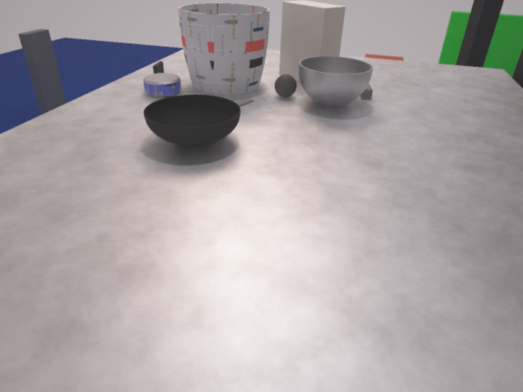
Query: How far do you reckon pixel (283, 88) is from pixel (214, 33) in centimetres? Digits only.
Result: 19
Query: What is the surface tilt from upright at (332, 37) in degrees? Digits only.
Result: 0
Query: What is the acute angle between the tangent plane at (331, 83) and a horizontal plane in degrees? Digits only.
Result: 82
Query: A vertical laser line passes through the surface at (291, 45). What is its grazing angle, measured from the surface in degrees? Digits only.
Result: 0
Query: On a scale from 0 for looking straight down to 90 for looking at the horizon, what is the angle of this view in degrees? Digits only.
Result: 58
